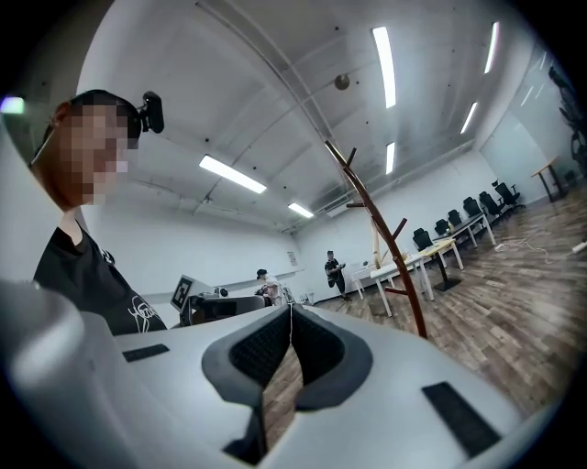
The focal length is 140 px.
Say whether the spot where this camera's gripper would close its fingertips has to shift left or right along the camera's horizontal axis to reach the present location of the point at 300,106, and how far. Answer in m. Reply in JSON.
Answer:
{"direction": "right", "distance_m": 0.113}

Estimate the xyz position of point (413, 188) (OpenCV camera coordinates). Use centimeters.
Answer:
(393.0, -151.7, 359.6)

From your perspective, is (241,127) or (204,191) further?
(204,191)

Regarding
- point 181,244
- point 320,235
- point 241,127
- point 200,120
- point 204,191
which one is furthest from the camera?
point 320,235

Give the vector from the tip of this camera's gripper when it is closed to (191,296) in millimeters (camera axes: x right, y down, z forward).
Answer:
(-164, 51, 83)

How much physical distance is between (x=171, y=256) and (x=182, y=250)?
0.748 feet

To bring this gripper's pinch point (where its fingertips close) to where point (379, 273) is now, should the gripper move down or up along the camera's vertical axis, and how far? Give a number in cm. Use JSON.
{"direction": "down", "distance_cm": 59.8}

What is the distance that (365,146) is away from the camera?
119.87 inches

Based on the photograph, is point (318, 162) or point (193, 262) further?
point (318, 162)

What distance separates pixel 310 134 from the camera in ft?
7.390

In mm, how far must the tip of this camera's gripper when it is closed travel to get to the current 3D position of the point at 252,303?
100

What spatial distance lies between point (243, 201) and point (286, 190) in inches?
44.95

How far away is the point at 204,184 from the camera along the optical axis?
2.267m

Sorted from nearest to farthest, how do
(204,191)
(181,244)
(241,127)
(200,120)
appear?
(200,120), (241,127), (181,244), (204,191)

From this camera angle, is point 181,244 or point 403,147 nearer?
point 181,244

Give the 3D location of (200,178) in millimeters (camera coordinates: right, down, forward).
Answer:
(-1664, -1006, 2107)

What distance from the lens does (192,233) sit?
7.699ft

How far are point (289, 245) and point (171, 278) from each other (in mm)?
3901

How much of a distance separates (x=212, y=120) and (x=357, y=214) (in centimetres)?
462.9

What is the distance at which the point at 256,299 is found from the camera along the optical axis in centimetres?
18.2

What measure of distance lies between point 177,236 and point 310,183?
3.287 m

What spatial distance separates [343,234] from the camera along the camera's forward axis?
4.691 meters

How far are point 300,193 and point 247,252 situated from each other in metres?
2.163

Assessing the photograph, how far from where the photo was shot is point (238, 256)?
3.060 m

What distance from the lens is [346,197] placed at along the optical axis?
166.93 inches

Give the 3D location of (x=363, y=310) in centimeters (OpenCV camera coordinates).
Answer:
(149.5, 162.1, 255.7)

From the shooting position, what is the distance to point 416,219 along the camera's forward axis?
348.5 cm
